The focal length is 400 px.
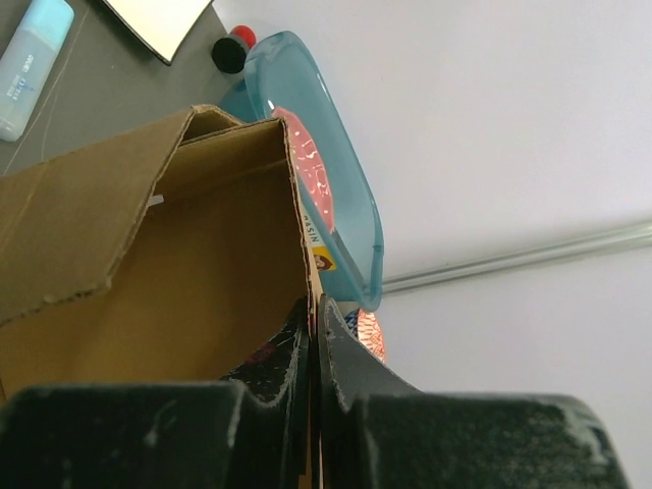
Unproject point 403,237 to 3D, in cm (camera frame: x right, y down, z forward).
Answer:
(15.2, -2.0, 78.1)

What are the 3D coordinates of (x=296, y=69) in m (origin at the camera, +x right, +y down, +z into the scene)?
(-0.040, -0.245, 0.546)

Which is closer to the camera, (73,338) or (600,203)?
(73,338)

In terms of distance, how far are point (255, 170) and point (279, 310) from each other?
57 millimetres

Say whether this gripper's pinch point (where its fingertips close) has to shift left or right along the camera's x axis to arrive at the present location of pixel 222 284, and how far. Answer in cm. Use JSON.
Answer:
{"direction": "left", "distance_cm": 3.9}

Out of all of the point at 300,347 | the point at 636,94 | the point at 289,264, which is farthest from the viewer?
the point at 636,94

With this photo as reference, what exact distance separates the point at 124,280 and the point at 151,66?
0.281m

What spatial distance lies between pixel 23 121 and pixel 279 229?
0.623ft

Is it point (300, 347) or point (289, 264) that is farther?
point (289, 264)

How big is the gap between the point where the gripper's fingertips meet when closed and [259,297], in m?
0.026

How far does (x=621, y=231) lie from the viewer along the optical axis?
0.699 metres

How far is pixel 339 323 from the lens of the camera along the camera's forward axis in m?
0.114

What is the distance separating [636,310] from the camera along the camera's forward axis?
61.8 cm

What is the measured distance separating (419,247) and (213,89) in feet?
1.615

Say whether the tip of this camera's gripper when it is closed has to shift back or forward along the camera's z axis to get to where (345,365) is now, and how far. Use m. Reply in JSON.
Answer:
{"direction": "back", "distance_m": 0.065}

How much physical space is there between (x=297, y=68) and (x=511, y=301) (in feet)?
1.753

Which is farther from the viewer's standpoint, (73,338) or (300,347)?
(73,338)

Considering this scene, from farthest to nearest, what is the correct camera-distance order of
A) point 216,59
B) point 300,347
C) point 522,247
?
1. point 522,247
2. point 216,59
3. point 300,347

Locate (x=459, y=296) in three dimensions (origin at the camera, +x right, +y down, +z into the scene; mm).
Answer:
(259, 95, 771)

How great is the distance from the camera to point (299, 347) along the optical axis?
9.5 centimetres

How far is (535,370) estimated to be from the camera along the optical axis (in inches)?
24.00

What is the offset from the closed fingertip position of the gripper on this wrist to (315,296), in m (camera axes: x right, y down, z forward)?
(0.000, -0.003, -0.012)

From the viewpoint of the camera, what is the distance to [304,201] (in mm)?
426

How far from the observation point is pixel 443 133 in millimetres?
624

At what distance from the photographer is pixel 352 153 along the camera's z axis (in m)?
0.652

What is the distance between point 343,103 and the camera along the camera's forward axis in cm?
61.1

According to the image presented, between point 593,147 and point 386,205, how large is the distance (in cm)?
33.5
